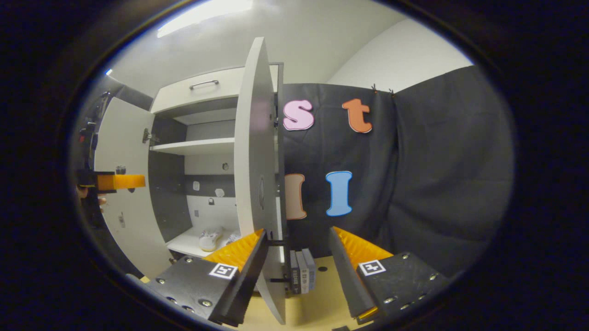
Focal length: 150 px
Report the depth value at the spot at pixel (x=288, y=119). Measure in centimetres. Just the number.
82.1
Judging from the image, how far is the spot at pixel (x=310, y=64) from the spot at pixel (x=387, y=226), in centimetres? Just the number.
201.9
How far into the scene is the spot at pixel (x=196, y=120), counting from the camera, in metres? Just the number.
0.570
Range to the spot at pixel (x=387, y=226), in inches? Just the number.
28.7
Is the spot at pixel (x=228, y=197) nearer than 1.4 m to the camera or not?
yep
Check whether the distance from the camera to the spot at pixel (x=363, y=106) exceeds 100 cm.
nope
